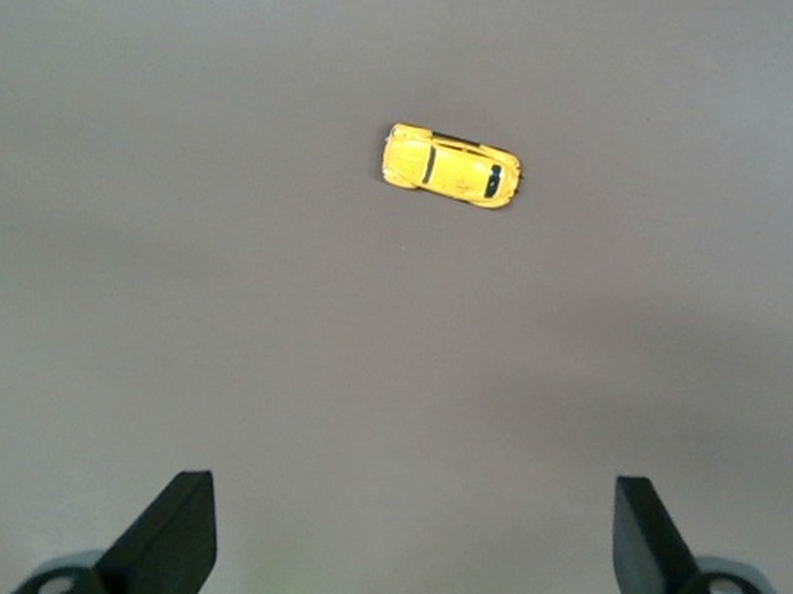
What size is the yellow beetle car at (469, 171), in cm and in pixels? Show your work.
Real span: about 10.7 cm
Opposite edges: (383, 150), (518, 183)
Span in the image = sqrt((518 - 383)^2 + (183 - 150)^2) = 139 px
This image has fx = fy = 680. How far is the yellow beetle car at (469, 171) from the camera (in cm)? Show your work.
Distance from the camera = focal length * real span / span in the image = 680 * 10.7 / 139 = 52.3 cm
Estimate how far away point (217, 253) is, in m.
0.566
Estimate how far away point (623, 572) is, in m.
0.139
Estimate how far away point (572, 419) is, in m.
0.589
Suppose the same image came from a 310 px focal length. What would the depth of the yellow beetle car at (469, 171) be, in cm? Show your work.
Distance from the camera = focal length * real span / span in the image = 310 * 10.7 / 139 = 23.9 cm
